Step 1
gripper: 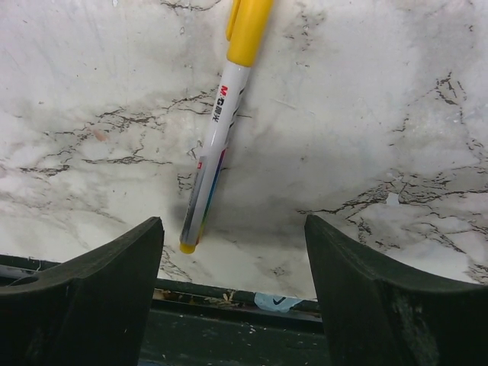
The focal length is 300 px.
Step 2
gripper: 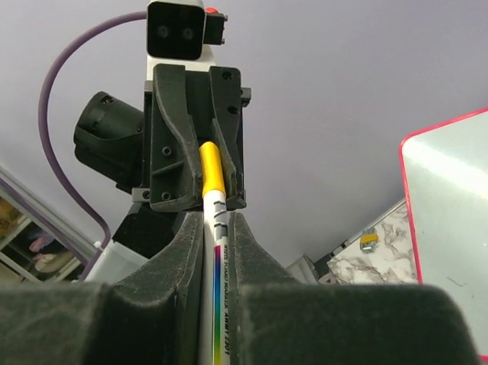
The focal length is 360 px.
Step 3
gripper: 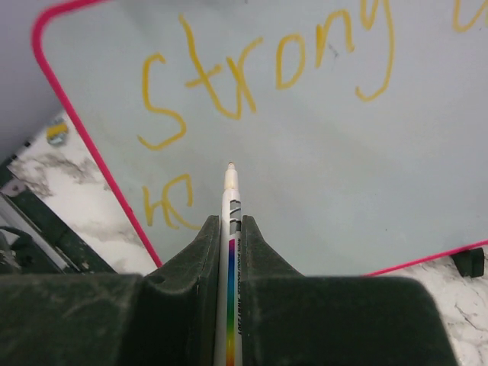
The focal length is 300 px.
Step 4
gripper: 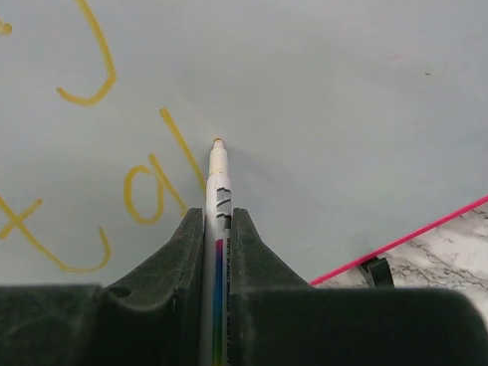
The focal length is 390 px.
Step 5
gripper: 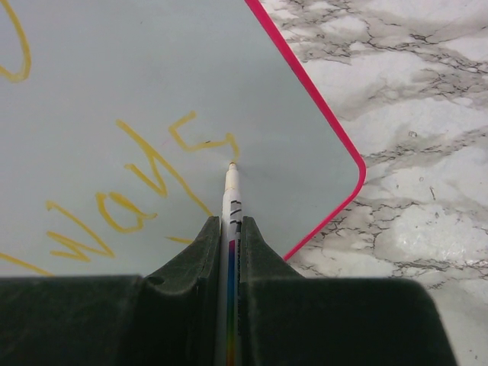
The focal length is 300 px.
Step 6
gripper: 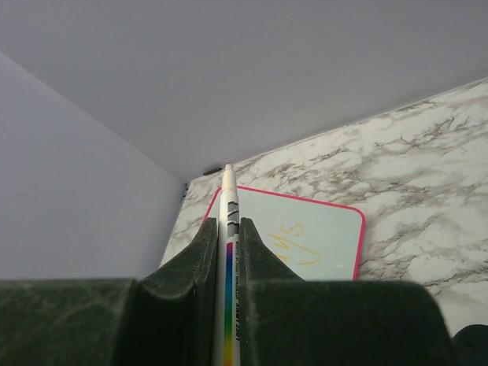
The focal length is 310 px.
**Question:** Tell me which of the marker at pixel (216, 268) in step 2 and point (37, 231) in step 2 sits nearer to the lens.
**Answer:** The marker at pixel (216, 268) in step 2 is closer.

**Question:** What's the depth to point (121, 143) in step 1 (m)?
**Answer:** The depth is 0.146 m.

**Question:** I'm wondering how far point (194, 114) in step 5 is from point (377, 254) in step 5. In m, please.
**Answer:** About 0.185 m.

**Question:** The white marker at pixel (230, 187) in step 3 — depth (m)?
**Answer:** I'd say 0.165 m.

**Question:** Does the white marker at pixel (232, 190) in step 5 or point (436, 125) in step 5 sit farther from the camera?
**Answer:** I think point (436, 125) in step 5.

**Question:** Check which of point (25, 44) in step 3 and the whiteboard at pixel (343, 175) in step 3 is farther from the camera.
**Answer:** It would be point (25, 44) in step 3.

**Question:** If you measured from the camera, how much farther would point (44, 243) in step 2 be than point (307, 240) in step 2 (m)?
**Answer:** Approximately 1.296 m.

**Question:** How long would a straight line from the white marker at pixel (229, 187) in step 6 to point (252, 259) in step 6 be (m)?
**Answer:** It comes to 0.073 m.

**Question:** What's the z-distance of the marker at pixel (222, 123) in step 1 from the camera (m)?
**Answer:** I'd say 0.132 m.

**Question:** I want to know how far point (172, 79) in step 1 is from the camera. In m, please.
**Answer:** The depth is 0.128 m.

